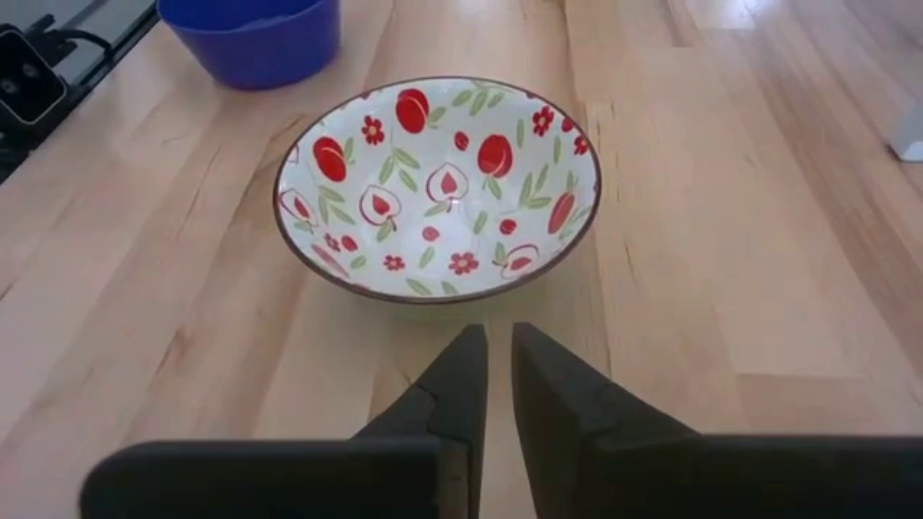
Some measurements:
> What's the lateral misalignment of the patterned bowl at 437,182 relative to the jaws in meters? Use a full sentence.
To line the gripper up with the patterned bowl at 437,182, it needs to move 0.021m left.
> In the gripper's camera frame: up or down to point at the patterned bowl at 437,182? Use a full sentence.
Going by the hand-eye camera, the hand must shift toward the patterned bowl at 437,182 up.
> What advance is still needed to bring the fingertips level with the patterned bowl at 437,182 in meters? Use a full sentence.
Looking down the gripper's axis, the fingertips are behind the patterned bowl at 437,182 by 0.129m.
